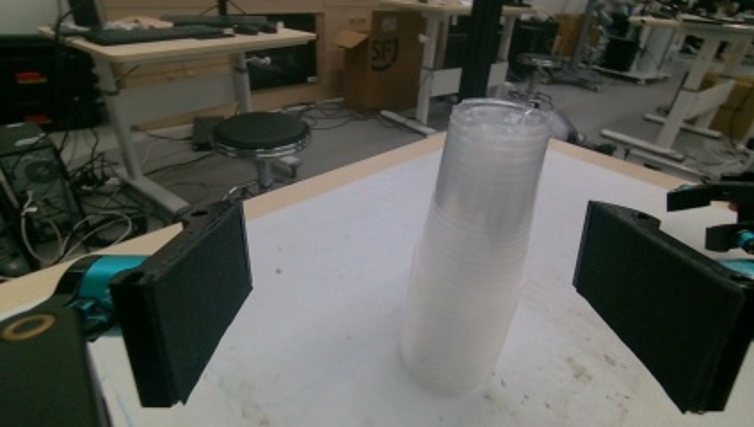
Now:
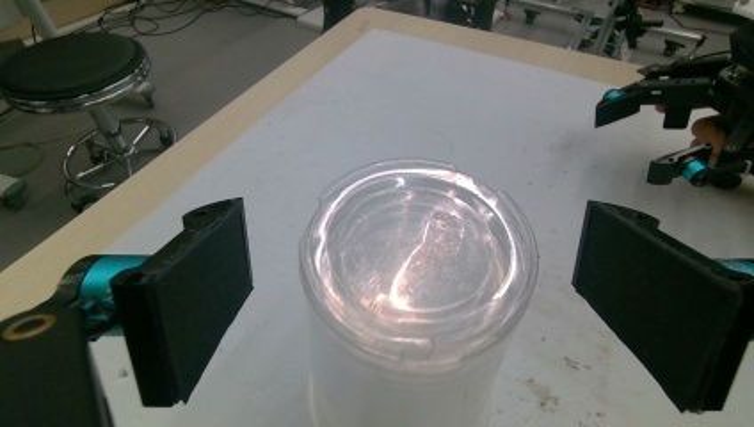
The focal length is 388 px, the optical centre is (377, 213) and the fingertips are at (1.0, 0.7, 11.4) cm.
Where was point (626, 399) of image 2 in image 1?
[656, 396]
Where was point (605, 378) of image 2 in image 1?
[638, 378]
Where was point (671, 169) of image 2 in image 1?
[725, 237]
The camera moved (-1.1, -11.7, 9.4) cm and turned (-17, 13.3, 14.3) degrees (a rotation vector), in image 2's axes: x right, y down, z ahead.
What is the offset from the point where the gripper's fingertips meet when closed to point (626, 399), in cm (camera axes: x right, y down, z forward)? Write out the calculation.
Match in image 1: (656, 396)
Lens distortion: small
With the camera's turn undone = (656, 396) rotated by (17, -13.3, -14.3) degrees = (542, 207)
Disparity in y = 207 - 399 = -192 px
Pixels from centre = 207 - 213 = -6 px
Depth = (focal length * move down - pixels from centre * move ahead) / disparity = (388 * (-11.7) - (-6) * 9.4) / (-192) = (-4539.6 - (-56.4)) / (-192) = -4483.2 / (-192) = 23.3 cm
Right of the camera: about 15.2 cm
Down from the camera: about 11.3 cm
Offset = (right, down, depth) - fingertips = (15.2, 11.3, 23.3) - (1.0, 0.7, 11.4) = (14.2, 10.6, 11.9) cm
Between the fingers? no
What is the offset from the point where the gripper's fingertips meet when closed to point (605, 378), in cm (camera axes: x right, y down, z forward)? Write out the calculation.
Match in image 1: (638, 378)
Lens distortion: small
With the camera's turn undone = (638, 378) rotated by (17, -13.3, -14.3) degrees = (527, 197)
Disparity in y = 197 - 378 = -181 px
Pixels from centre = 197 - 213 = -16 px
Depth = (focal length * move down - pixels from centre * move ahead) / disparity = (388 * (-11.7) - (-16) * 9.4) / (-181) = (-4539.6 - (-150.4)) / (-181) = -4389.2 / (-181) = 24.2 cm
Right of the camera: about 14.4 cm
Down from the camera: about 10.4 cm
Offset = (right, down, depth) - fingertips = (14.4, 10.4, 24.2) - (1.0, 0.7, 11.4) = (13.4, 9.7, 12.8) cm
Between the fingers? no
